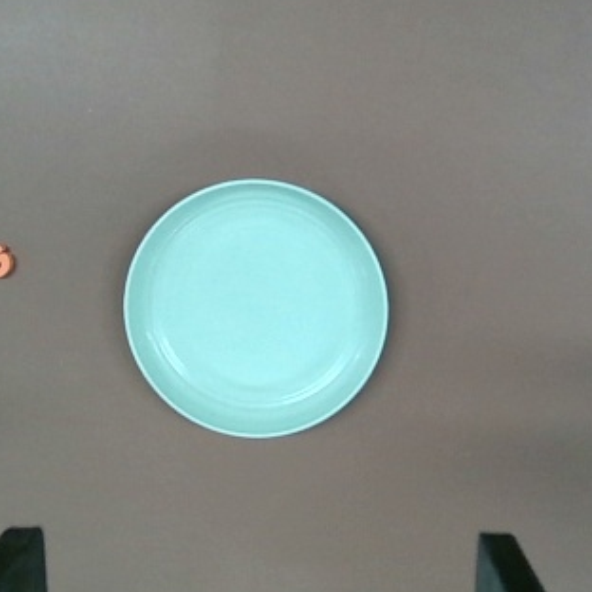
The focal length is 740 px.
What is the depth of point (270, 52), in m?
0.548
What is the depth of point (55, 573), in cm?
62.0
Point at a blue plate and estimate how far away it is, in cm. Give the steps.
Location: (255, 283)
Edges: (126, 309), (388, 309)
Size in pixels = 388 - 126 = 262 px
Physical size ≈ 19.8 cm
Distance from the camera = focal length * physical size / size in pixels = 740 * 19.8 / 262 = 55.9 cm
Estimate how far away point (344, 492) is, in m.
0.604
